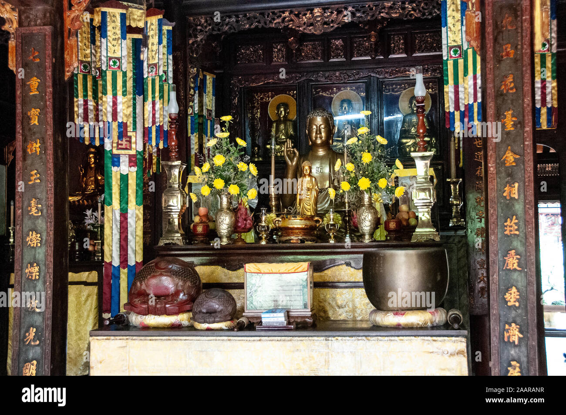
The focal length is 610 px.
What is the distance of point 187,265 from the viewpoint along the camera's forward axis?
3.63 m

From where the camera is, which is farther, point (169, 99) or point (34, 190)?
point (169, 99)

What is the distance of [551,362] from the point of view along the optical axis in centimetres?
536

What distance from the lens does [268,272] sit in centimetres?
357

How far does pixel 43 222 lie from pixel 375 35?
4.09 meters

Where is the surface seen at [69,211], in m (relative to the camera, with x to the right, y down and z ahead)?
(-2.20, 0.04, 6.26)

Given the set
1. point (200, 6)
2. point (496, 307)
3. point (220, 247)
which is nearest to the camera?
point (496, 307)

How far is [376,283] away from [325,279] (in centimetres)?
71

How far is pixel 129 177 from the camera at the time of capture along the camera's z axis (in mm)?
4949

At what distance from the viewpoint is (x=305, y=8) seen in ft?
19.2

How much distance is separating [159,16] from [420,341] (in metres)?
3.38

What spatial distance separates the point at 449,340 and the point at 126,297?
2720mm

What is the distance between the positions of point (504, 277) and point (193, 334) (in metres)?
1.76

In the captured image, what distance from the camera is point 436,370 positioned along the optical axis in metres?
3.16

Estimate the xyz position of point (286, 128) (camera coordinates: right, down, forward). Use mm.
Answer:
(42, -892, 6875)

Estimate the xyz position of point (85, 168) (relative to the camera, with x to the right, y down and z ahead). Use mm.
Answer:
(-2106, -413, 6477)

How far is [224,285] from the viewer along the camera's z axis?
4.22 meters

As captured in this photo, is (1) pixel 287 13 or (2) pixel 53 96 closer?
(2) pixel 53 96

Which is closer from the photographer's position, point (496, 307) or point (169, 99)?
point (496, 307)

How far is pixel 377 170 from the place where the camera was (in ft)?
14.9

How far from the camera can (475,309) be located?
15.9ft

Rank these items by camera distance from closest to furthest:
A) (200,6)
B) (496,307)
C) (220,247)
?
(496,307), (220,247), (200,6)

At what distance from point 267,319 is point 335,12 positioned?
11.6ft
